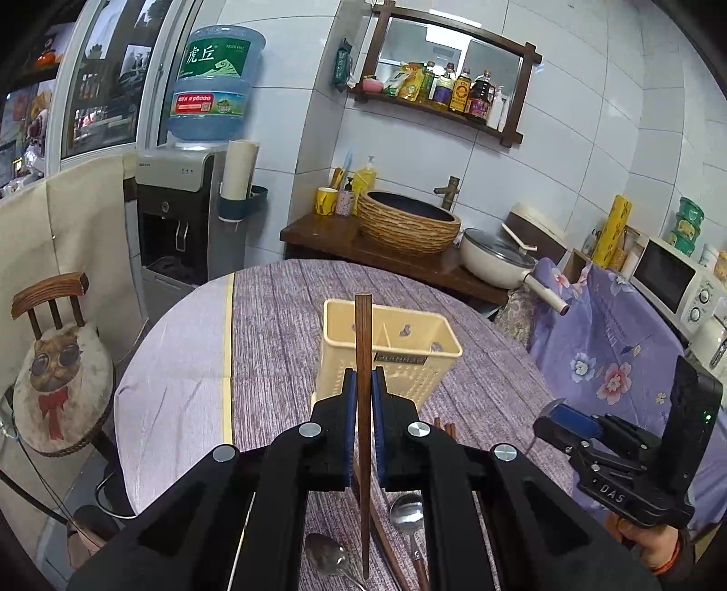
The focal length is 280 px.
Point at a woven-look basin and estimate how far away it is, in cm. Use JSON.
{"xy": [409, 223], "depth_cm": 80.9}
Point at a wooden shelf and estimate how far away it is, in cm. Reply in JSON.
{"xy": [436, 111], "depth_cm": 89.4}
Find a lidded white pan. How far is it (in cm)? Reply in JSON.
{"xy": [495, 259], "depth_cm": 78.3}
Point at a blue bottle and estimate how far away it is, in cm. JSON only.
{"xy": [214, 87], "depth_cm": 49.7}
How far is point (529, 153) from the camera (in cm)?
95.1
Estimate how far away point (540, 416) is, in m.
0.17
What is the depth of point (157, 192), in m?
0.60
